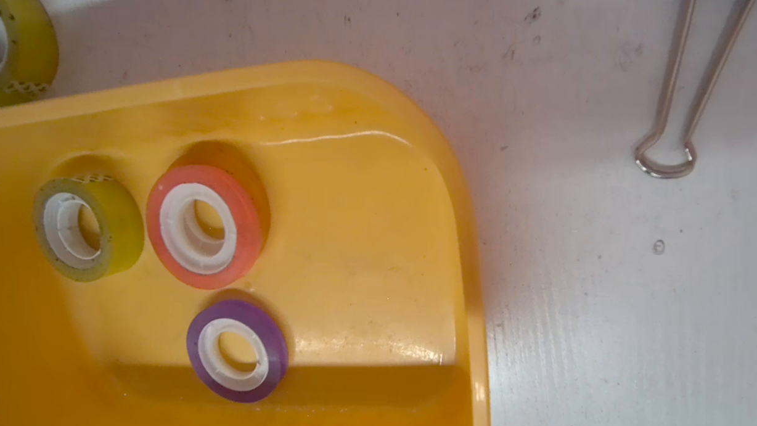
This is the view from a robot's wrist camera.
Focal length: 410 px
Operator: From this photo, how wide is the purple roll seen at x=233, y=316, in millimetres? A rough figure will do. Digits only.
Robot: 53
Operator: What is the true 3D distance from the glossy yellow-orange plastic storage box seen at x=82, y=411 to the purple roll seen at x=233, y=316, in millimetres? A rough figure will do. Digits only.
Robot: 110
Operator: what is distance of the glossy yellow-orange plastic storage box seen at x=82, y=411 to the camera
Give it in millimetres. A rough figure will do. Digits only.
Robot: 233
